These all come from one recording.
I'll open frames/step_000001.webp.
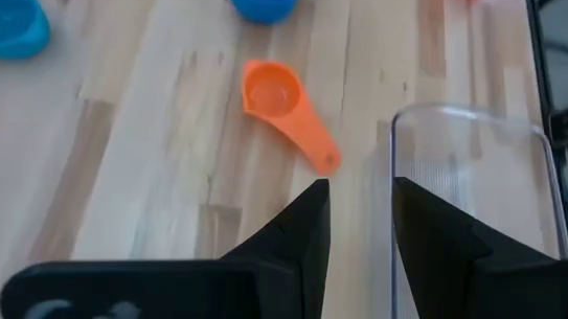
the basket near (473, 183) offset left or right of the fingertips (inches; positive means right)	6.1
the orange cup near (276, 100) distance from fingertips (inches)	10.1
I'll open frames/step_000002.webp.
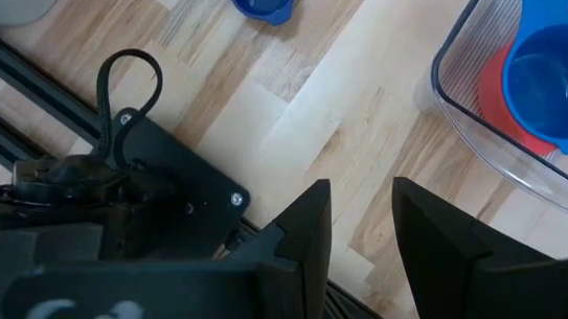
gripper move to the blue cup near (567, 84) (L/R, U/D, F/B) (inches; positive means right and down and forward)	(6.8, -0.1, 6.3)
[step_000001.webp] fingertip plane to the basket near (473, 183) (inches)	9.9
